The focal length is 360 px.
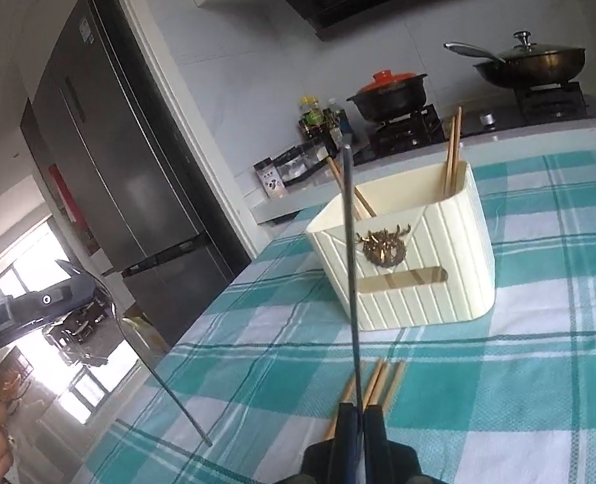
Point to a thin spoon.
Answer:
(350, 265)

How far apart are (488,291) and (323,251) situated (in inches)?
6.42

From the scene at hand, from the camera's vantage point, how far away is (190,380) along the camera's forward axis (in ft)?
1.523

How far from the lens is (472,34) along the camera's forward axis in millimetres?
969

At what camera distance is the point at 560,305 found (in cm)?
25.8

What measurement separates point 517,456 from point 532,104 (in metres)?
0.865

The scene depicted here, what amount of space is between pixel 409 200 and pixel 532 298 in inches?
7.07

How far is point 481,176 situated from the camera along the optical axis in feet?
2.015

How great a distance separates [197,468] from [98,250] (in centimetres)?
270.6

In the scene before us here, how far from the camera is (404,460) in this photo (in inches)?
3.10

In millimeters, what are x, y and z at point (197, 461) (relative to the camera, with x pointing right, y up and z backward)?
(-114, -217, -308)

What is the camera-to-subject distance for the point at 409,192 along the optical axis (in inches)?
15.74

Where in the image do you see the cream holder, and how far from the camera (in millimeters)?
(421, 277), 307 millimeters

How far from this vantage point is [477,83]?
3.425 ft

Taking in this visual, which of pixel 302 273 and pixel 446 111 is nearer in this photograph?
pixel 302 273

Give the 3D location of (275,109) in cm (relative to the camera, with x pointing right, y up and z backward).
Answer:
(-9.4, 48.0, -122.3)

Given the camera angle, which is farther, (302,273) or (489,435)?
(302,273)

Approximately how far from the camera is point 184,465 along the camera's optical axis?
310 millimetres
